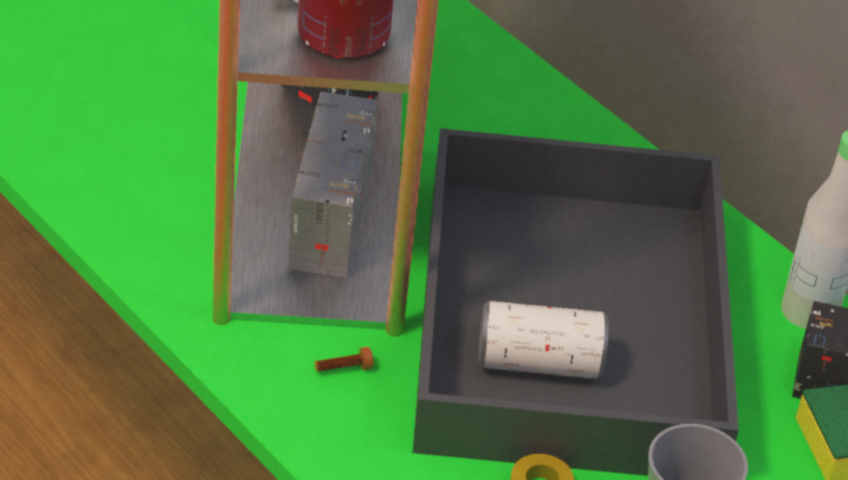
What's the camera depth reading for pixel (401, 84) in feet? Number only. 6.5
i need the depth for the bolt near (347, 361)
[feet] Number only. 7.0
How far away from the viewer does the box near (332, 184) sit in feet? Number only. 7.2
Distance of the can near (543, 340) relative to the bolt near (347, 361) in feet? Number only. 0.6
